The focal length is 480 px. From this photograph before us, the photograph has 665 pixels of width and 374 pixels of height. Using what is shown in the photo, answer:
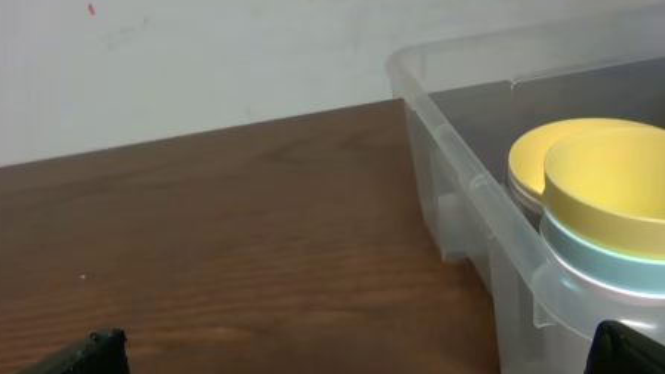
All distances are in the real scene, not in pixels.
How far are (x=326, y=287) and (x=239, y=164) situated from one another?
225 mm

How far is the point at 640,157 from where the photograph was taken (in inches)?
8.26

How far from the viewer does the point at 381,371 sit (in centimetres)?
28.4

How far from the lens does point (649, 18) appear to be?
1.173ft

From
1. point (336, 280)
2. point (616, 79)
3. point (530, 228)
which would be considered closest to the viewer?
point (530, 228)

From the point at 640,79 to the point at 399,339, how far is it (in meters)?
0.292

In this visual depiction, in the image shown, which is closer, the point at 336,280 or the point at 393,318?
the point at 393,318

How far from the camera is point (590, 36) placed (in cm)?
36.1

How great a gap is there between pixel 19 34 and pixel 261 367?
483 mm

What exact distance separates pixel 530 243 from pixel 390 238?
0.228 metres

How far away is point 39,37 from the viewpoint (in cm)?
54.7

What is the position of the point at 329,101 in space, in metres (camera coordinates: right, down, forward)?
(-0.003, -0.109, 0.610)

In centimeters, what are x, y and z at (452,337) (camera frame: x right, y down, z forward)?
(7.4, 9.3, 29.6)

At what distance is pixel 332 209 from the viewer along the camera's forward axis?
17.00 inches

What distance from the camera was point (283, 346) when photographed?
1.020 ft

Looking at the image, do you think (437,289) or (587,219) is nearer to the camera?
(587,219)

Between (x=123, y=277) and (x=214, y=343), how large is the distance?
0.392 feet

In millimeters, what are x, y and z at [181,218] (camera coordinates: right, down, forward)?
(-141, 29, 457)

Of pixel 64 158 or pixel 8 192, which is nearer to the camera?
pixel 8 192

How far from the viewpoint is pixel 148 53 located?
56.4 centimetres

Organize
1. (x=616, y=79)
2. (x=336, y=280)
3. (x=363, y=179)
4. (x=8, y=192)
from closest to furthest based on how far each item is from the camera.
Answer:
(x=336, y=280) < (x=616, y=79) < (x=363, y=179) < (x=8, y=192)

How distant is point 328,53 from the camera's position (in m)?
0.578

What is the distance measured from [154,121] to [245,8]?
0.606ft
